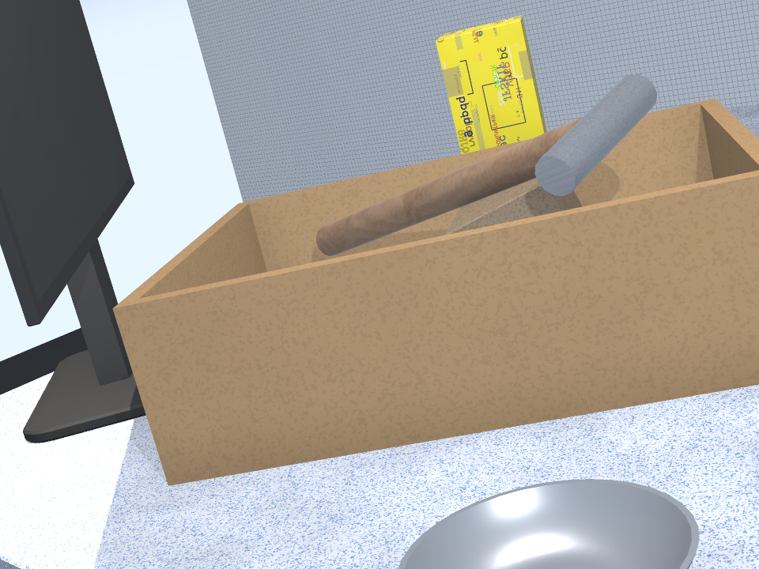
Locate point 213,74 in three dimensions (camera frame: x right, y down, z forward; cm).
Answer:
(-88.4, -111.6, 615.0)

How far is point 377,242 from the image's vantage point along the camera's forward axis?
0.967 metres

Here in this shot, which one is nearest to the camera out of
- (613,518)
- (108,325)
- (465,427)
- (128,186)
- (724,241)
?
(613,518)

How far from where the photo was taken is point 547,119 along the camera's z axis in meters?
4.876

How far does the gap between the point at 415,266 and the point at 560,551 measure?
20.5 centimetres

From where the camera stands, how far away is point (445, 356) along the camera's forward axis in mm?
682

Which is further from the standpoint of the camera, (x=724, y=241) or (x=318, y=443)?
(x=318, y=443)

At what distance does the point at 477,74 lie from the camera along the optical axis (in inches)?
37.70

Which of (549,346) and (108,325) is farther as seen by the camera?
(108,325)

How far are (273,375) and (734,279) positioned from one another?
275mm

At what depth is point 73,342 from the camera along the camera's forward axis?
16.844 feet

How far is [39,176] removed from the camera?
0.768 m

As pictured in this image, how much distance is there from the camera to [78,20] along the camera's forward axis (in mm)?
1145

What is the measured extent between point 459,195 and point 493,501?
29.9cm

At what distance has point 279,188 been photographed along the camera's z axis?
611.8 centimetres

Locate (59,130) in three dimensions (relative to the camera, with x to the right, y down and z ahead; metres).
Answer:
(-0.245, -0.119, 0.887)

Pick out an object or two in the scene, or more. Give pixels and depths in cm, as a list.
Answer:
- hammer [505, 169]: 75.6 cm

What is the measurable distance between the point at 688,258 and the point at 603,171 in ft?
0.949
